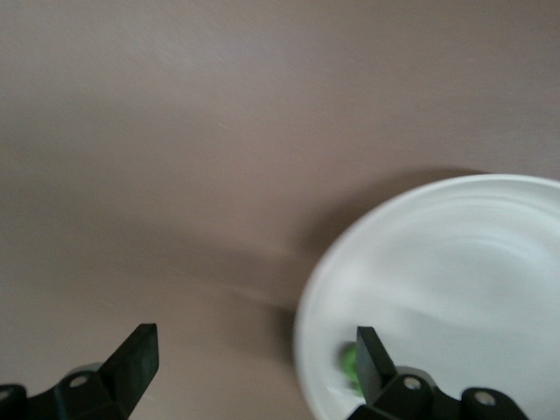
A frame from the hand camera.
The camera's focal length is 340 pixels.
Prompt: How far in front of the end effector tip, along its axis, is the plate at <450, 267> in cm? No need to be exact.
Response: approximately 3 centimetres

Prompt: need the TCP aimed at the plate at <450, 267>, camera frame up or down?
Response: up

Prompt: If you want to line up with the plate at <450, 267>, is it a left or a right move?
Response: right

